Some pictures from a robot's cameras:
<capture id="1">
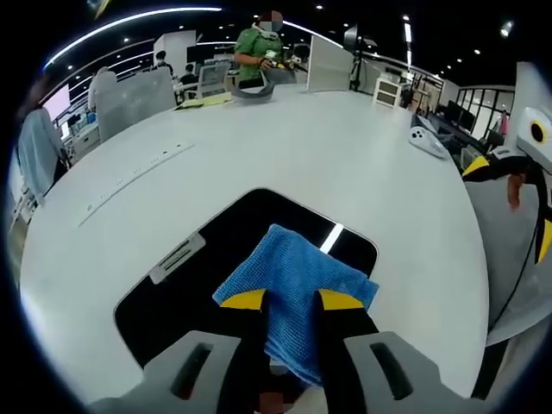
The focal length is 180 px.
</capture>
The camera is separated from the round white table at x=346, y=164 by twenty-nine centimetres.
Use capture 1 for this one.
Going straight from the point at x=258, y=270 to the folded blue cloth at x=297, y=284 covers three centimetres.
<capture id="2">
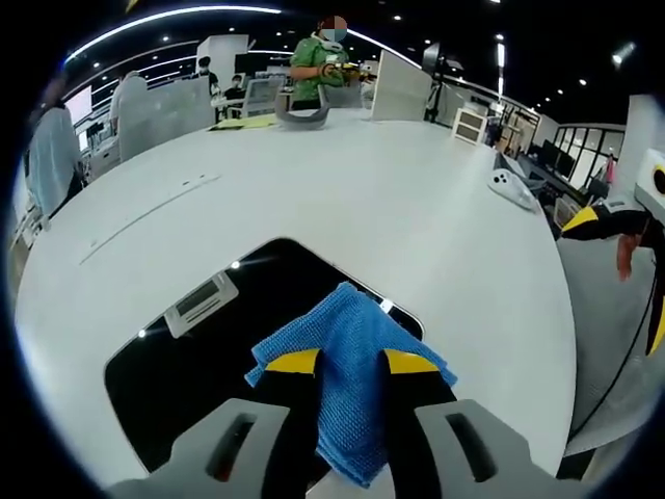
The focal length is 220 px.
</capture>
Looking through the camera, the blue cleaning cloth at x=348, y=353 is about twelve centimetres away.
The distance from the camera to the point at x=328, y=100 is one hundred eighteen centimetres.
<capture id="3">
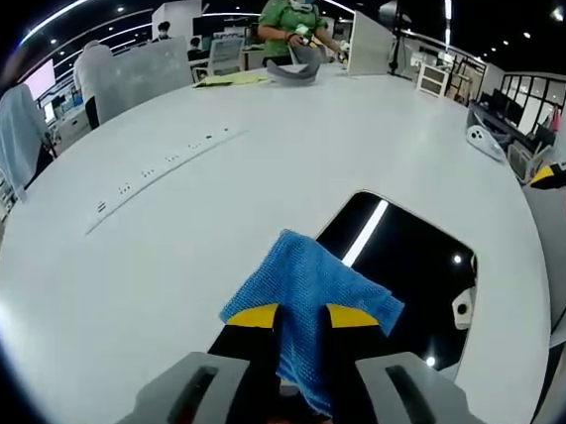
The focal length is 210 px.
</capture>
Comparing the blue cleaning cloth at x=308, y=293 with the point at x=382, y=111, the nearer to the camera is the blue cleaning cloth at x=308, y=293.
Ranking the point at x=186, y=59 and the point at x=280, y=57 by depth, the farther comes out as the point at x=280, y=57.
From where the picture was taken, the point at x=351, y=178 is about twenty-four centimetres away.
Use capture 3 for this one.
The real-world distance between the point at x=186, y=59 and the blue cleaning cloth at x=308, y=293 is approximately one hundred seven centimetres.
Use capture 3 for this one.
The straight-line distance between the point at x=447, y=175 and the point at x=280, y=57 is one hundred thirty-seven centimetres.
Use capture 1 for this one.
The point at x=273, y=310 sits eleven centimetres from the camera.
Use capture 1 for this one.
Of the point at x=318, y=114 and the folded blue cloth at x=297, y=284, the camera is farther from the point at x=318, y=114.
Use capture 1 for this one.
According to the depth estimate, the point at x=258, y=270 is thirteen centimetres from the camera.
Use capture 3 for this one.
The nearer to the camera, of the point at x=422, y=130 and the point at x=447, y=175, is the point at x=447, y=175.
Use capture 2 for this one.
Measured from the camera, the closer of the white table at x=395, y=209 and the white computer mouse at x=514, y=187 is the white table.
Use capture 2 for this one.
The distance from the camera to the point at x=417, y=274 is twenty centimetres.
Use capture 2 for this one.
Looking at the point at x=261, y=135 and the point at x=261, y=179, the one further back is the point at x=261, y=135.
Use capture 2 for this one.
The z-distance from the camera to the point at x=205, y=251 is nineteen centimetres.
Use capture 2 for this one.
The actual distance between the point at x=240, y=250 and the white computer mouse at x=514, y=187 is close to fifty-four centimetres.
